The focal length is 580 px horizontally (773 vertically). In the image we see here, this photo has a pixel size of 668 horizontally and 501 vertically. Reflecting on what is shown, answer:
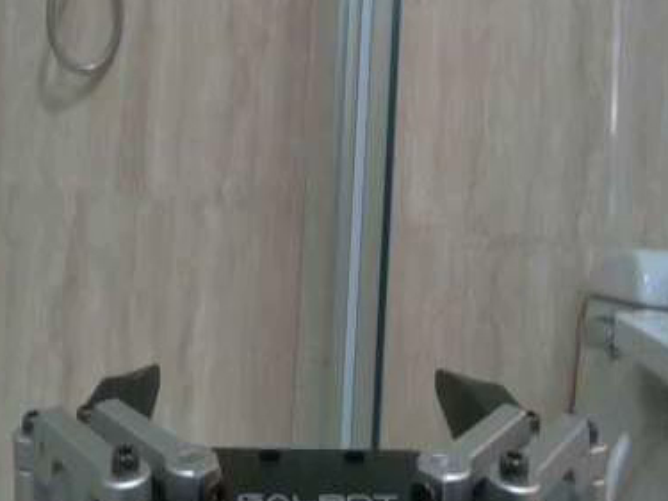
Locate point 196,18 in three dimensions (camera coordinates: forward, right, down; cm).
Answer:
(92.9, -22.9, -28.8)

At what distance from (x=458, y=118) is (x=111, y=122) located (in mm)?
574

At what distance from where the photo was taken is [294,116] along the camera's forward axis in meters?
0.948

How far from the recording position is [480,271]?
38.79 inches

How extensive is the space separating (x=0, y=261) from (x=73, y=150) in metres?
0.175

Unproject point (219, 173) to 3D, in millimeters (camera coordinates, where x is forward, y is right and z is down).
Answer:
(928, -188, -94)

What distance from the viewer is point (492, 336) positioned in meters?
0.985

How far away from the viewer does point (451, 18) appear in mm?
988

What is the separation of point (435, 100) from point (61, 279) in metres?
0.649

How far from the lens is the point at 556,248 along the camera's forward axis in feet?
3.289

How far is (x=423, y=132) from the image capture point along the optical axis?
97.9 centimetres

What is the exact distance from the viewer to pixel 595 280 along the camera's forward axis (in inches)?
37.99

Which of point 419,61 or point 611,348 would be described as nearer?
point 611,348

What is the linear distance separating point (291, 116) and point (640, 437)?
592 millimetres

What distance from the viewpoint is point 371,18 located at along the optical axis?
531 millimetres

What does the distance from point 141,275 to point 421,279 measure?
17.81 inches

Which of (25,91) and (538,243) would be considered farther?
(538,243)

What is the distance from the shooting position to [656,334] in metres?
0.729

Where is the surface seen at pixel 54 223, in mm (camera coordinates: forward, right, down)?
(890, -452, -31)

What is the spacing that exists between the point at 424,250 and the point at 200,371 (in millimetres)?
391

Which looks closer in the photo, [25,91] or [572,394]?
[25,91]
